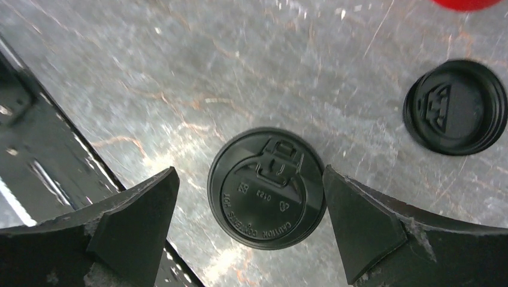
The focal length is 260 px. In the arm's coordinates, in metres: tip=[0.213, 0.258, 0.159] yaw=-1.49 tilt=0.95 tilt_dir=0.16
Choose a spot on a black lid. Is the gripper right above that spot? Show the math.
Black lid: at (265, 176)
Spot straight below the gripper: (255, 170)
Offset right in the picture ≈ 0.008 m
Offset up in the picture ≈ -0.004 m
Picture right, in the arm's axes = (cos(yaw), sin(yaw)) = (cos(-1.49), sin(-1.49)) = (0.081, -0.997)
Picture up, in the arm's axes = (-sin(yaw), cos(yaw)) = (0.997, 0.081)
Move = offset right × picture right + offset up × picture up = 0.008 × (0.081, -0.997) + (-0.004) × (0.997, 0.081) = (-0.003, -0.008) m
Target = tip + move = (0.213, 0.258) + (-0.003, -0.008) = (0.210, 0.250) m
Length of the move = √((-0.003)² + (-0.008)²) = 0.009 m
Lined up (within 0.02 m)? 0.009 < 0.02, so yes
